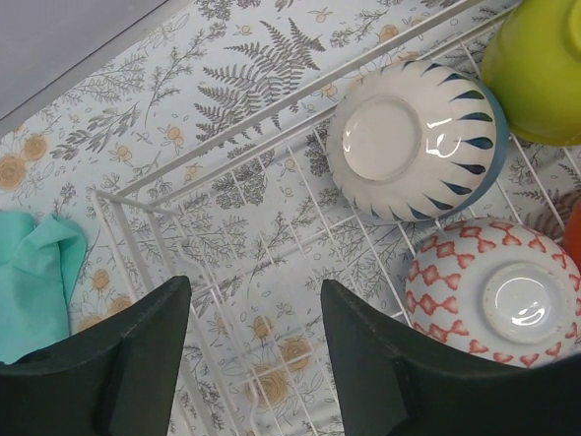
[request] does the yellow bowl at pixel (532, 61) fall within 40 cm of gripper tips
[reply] yes
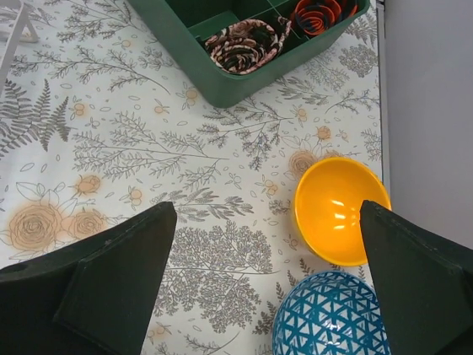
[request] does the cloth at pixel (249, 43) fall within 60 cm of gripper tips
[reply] yes
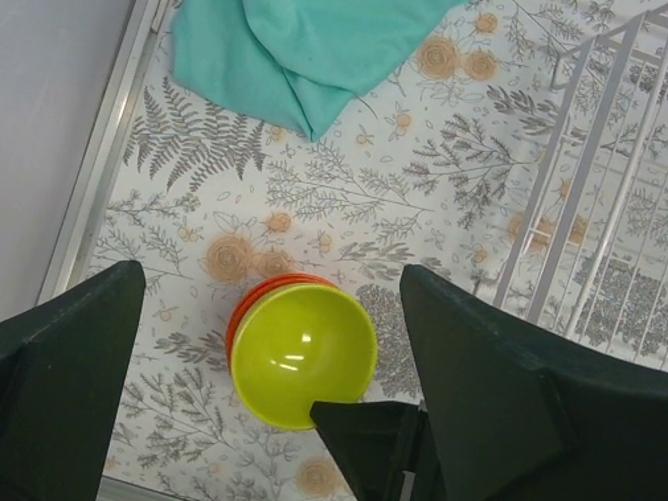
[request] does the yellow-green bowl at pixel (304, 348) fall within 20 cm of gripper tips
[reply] no
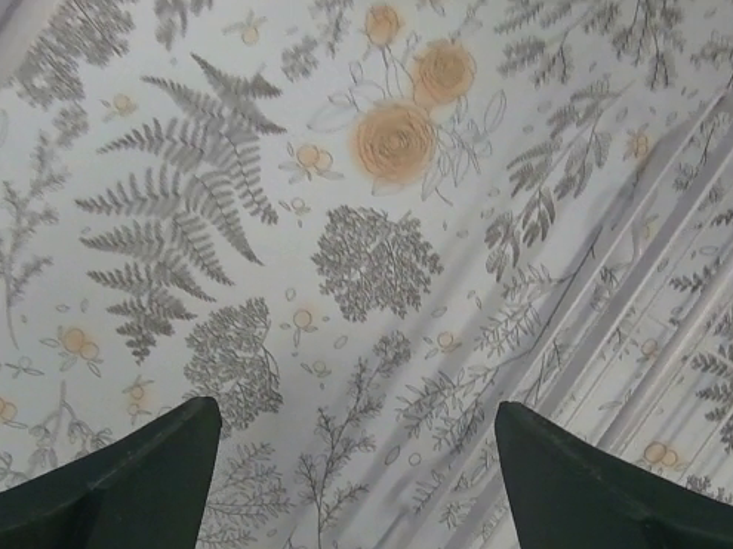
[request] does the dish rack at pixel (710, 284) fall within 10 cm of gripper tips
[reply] no
